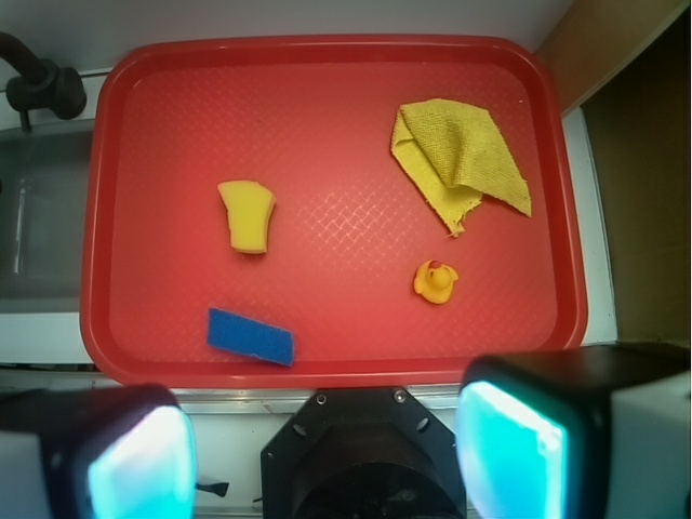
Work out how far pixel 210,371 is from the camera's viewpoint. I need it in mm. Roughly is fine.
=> 280 mm.
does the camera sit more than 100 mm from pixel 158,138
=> Yes.
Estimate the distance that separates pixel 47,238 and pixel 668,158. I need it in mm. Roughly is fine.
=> 520 mm.
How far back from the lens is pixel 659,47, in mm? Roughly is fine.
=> 232 mm.
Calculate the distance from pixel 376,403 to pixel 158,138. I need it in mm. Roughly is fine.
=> 292 mm.
